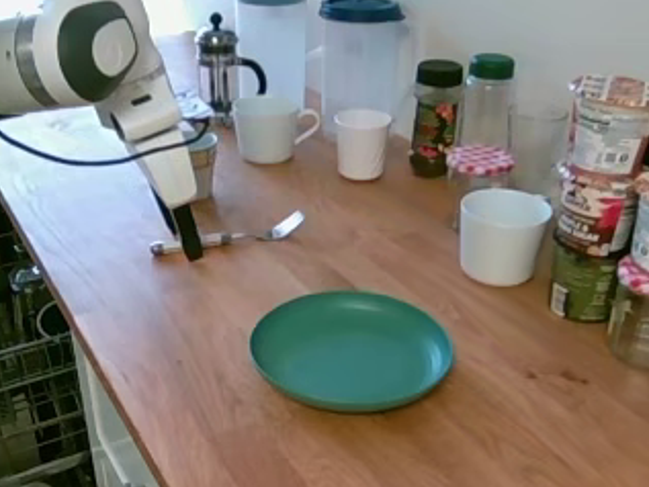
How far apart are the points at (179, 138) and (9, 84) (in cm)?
16.8
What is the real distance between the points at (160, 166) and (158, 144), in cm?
2.3
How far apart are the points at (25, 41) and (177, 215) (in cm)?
24.5
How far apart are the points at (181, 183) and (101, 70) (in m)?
0.144
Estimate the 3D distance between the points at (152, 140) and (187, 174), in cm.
4.9
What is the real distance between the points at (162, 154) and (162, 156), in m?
0.002
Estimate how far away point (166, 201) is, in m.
0.831
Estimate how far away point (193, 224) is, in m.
0.903
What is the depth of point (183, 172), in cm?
82.3
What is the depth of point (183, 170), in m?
0.822
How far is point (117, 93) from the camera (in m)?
0.817
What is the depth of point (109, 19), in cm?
73.1
